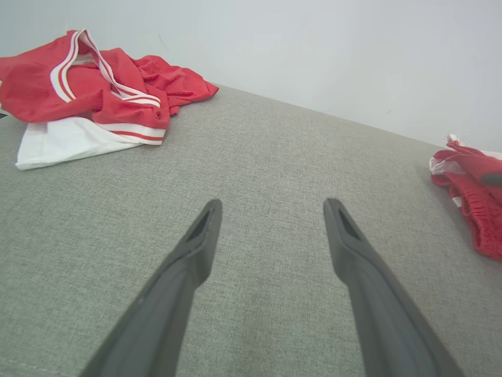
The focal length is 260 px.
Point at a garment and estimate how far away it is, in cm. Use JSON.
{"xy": [72, 82], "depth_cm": 28.5}
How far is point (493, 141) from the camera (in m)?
0.660
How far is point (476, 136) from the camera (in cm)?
65.9
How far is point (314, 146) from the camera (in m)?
0.336
